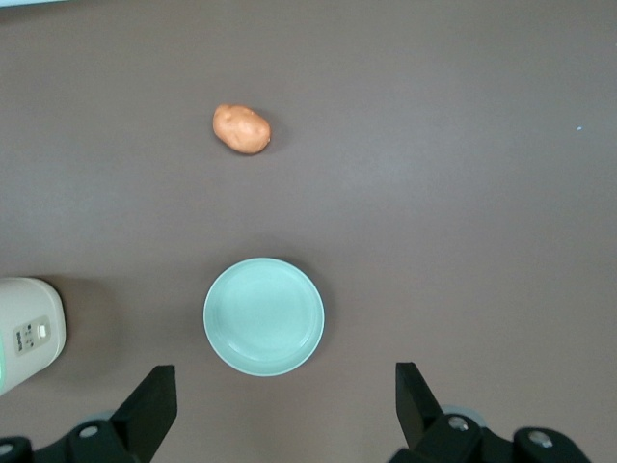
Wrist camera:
* **sensor-to-pale green plate distance:** 628 mm
* **estimated width of the pale green plate:** 198 mm
* **the button range from camera:** 565 mm
